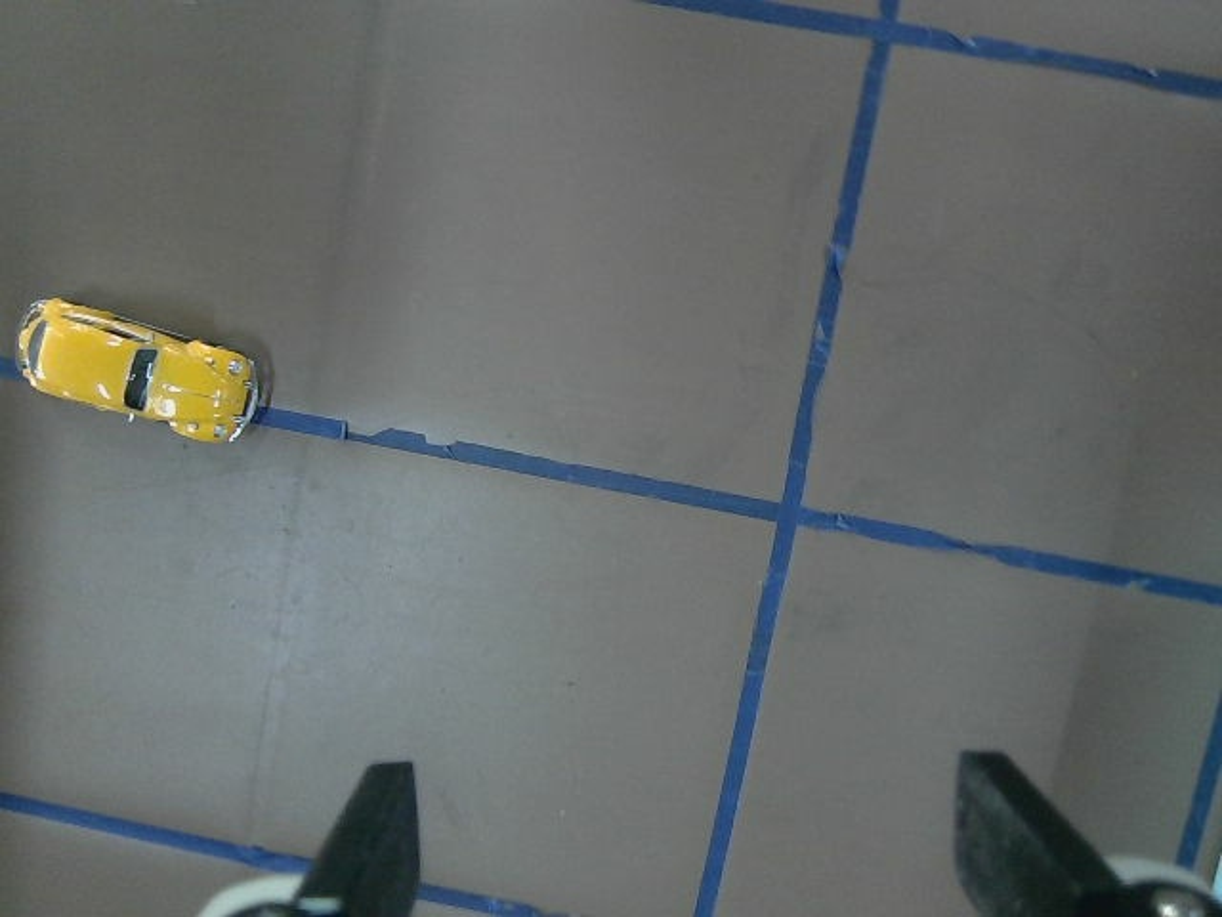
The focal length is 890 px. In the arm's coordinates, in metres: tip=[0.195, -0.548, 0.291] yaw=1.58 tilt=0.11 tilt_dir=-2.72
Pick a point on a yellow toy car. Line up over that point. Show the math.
Yellow toy car: pixel (86, 354)
Spot straight below the gripper: (666, 561)
Gap right in the image ≈ -0.273 m
Gap up in the image ≈ 0.112 m
Image right, in the arm's axes = (cos(yaw), sin(yaw)) = (cos(1.58), sin(1.58)) = (-0.009, 1.000)
Image up, in the arm's axes = (-sin(yaw), cos(yaw)) = (-1.000, -0.009)
Move = gap right · image right + gap up · image up = -0.273 · (-0.009, 1.000) + 0.112 · (-1.000, -0.009) = (-0.110, -0.274) m
Target = tip + move = (0.195, -0.548) + (-0.110, -0.274) = (0.085, -0.822) m
Length of the move = √((-0.110)² + (-0.274)²) = 0.295 m
Lined up before the move (within 0.02 m)? 0.295 ≥ 0.02, so no
